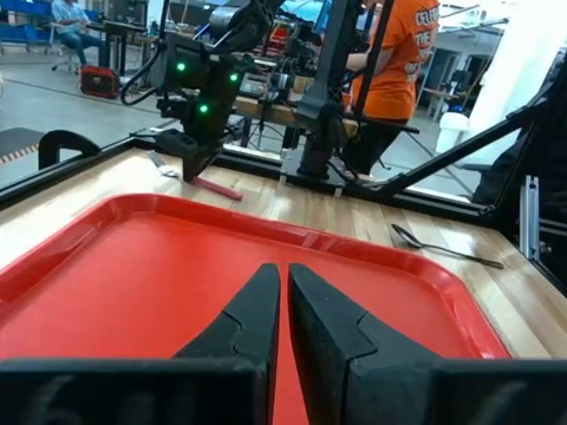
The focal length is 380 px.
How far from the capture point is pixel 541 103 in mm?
672

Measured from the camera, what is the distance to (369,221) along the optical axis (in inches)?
26.25

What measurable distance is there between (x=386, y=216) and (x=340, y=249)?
0.713ft

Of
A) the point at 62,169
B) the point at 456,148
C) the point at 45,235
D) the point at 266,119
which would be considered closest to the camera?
the point at 45,235

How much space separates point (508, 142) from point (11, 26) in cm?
620.5

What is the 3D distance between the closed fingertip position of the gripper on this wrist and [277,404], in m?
0.21

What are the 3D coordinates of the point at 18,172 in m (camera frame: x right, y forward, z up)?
(-1.929, 2.615, 0.288)

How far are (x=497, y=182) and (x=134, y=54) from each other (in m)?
5.62

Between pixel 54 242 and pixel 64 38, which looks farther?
pixel 64 38

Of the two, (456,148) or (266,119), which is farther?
(266,119)

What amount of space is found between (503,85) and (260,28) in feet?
14.21

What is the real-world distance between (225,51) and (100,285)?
13.60 inches

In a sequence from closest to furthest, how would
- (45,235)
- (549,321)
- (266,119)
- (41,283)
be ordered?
(41,283), (45,235), (549,321), (266,119)

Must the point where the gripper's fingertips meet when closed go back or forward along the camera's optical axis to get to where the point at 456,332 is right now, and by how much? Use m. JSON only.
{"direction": "forward", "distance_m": 0.301}

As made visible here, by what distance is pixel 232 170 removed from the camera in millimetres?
760

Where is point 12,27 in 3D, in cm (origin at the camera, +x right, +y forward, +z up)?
(-363.5, 481.4, 248.3)

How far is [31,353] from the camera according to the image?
0.861 ft

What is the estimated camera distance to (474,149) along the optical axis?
0.71 metres

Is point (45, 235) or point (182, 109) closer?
point (45, 235)

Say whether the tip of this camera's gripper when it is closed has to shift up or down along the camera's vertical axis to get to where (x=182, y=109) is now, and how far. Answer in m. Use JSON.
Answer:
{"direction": "up", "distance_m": 0.174}

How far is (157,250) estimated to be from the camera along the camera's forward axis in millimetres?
431

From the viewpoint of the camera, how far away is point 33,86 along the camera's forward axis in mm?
4791

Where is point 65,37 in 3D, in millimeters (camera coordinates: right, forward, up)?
(-2945, 4920, 2373)

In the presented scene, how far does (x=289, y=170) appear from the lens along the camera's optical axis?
29.70 inches

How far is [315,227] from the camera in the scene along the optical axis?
1.942 feet

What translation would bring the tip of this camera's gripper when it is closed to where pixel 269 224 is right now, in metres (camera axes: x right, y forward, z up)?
(-0.021, 0.415, 0.003)
